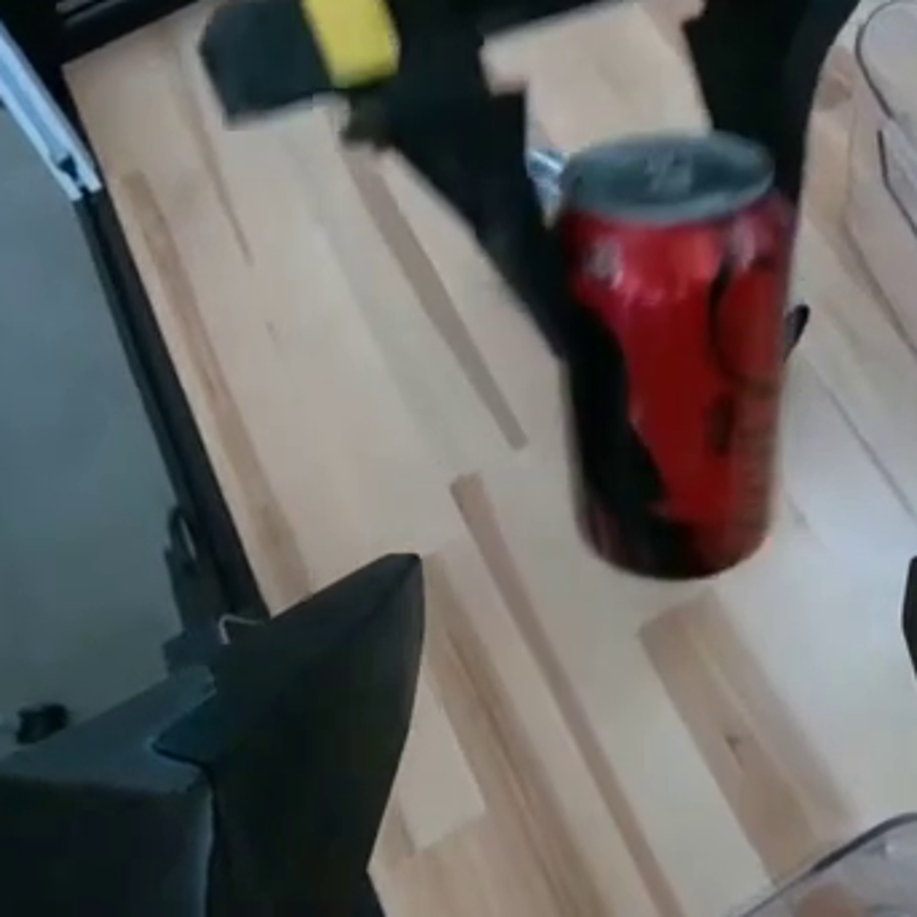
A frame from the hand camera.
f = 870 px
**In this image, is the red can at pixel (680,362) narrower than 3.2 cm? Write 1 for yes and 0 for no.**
0

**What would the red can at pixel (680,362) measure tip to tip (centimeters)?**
13 cm

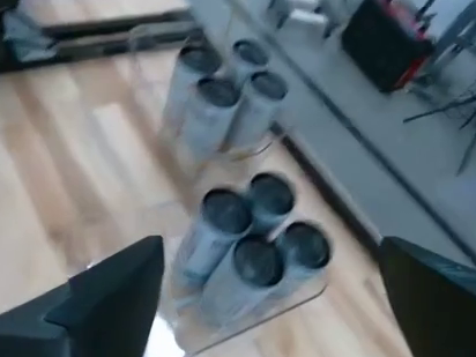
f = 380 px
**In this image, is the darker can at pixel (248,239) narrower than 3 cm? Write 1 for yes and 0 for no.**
0

